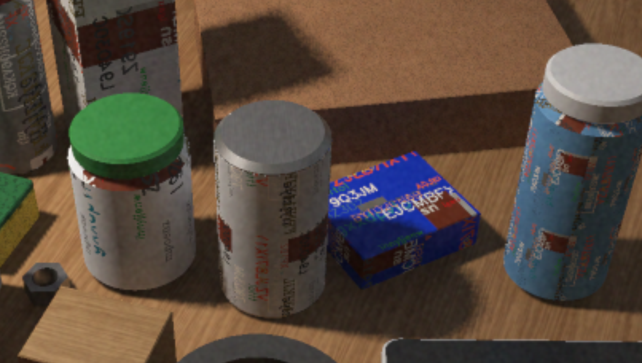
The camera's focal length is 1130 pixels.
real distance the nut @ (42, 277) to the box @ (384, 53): 29.4 centimeters
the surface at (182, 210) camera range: 67.9 centimeters
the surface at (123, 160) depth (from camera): 63.4 centimeters
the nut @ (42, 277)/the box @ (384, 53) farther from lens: the box
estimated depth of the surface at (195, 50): 91.1 centimeters
